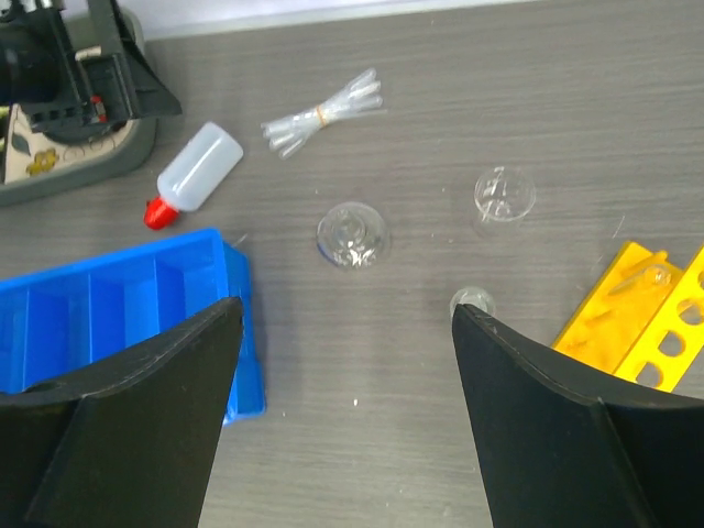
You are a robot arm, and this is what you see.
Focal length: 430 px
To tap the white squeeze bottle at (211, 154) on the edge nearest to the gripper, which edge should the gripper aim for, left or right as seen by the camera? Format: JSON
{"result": "right"}
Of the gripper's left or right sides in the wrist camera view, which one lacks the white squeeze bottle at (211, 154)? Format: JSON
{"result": "right"}
